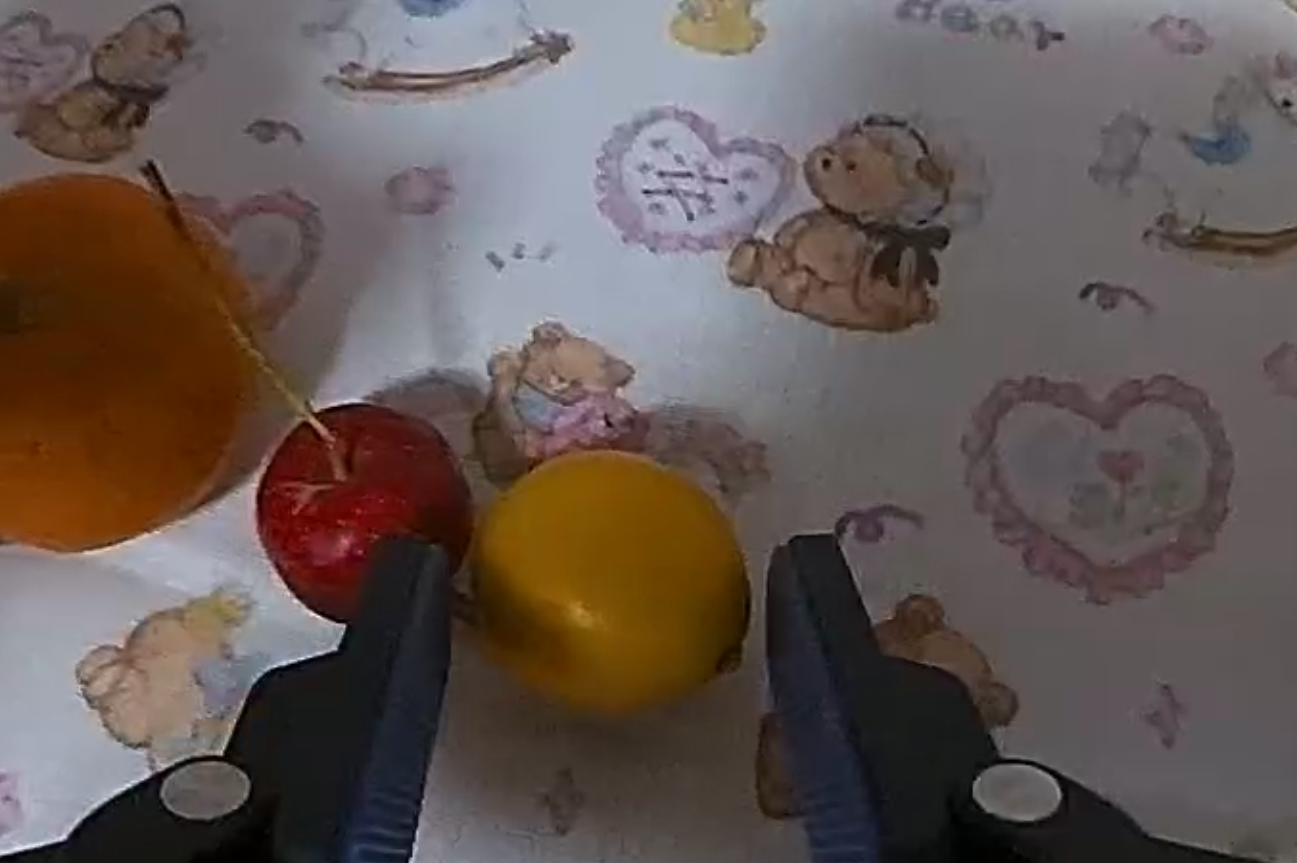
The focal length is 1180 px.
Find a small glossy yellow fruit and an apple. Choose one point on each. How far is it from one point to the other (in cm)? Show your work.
Small glossy yellow fruit: pixel (609, 576), depth ≈ 11.4 cm
Apple: pixel (365, 472), depth ≈ 13.1 cm
Offset in the image plane ≈ 2.9 cm
Depth offset = 13.1 - 11.4 = 1.7 cm
Distance = √(offset in the image plane² + depth offset²) = √(2.9² + 1.7²) = 3.4 cm
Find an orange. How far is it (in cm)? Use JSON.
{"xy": [66, 359], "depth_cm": 12.6}
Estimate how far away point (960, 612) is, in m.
0.133
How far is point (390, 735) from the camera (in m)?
0.088
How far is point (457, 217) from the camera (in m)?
0.173
